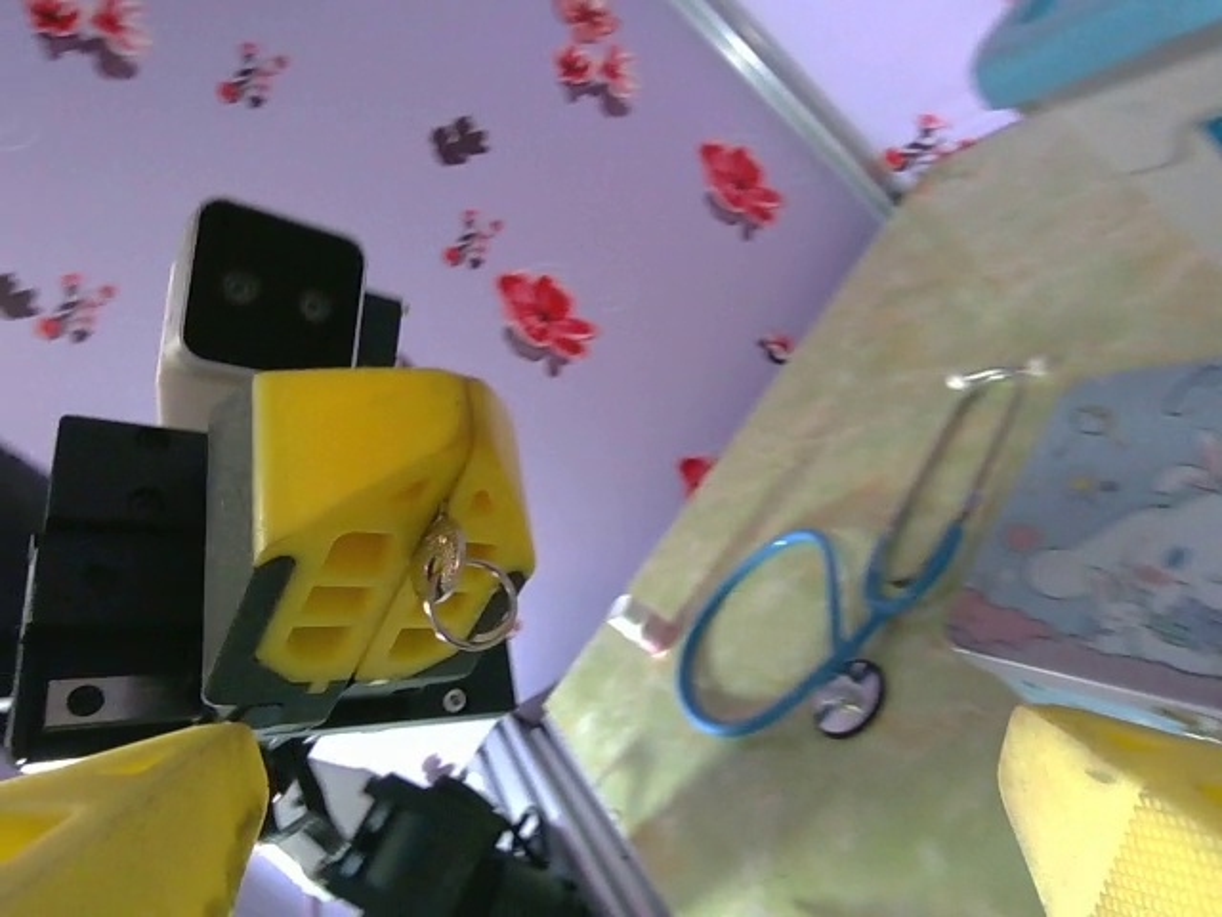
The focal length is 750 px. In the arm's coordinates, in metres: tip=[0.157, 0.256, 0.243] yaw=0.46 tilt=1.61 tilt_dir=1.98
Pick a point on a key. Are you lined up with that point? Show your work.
Key: pixel (445, 554)
Going straight down, the gripper lands: below the picture
Gap right in the picture ≈ -0.013 m
Gap up in the picture ≈ 0.035 m
Picture right, in the arm's axes = (cos(yaw), sin(yaw)) = (cos(0.46), sin(0.46)) = (0.896, 0.444)
Picture up, in the arm's axes = (-sin(yaw), cos(yaw)) = (-0.444, 0.896)
Move = gap right · picture right + gap up · picture up = -0.013 · (0.896, 0.444) + 0.035 · (-0.444, 0.896) = (-0.027, 0.026) m
Goal = tip + move = (0.157, 0.256) + (-0.027, 0.026) = (0.130, 0.282) m
Length of the move = √((-0.027)² + 0.026²) = 0.037 m
Lined up (within 0.02 m)? 0.037 ≥ 0.02, so no
